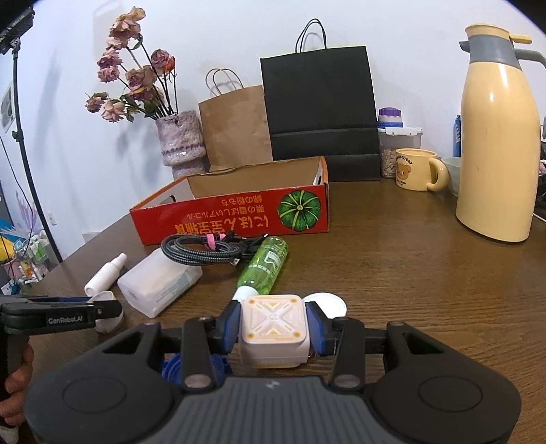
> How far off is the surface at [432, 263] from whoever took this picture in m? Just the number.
0.249
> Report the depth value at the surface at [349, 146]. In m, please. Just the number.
0.527
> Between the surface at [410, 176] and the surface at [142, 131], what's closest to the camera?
surface at [410, 176]
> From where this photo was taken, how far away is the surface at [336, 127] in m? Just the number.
0.518
